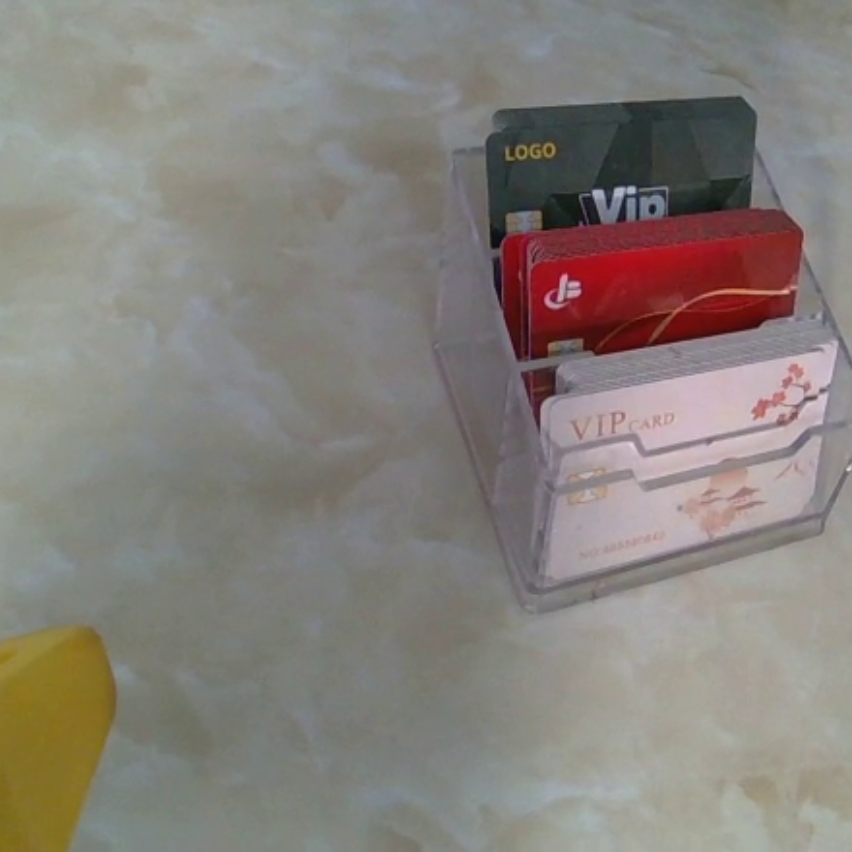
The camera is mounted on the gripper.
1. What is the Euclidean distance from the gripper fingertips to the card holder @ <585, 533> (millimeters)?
115 mm.
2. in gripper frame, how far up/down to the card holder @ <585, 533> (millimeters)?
52 mm down.
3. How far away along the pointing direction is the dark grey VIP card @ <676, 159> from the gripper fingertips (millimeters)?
166 mm.
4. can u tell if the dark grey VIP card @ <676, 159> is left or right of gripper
Right.
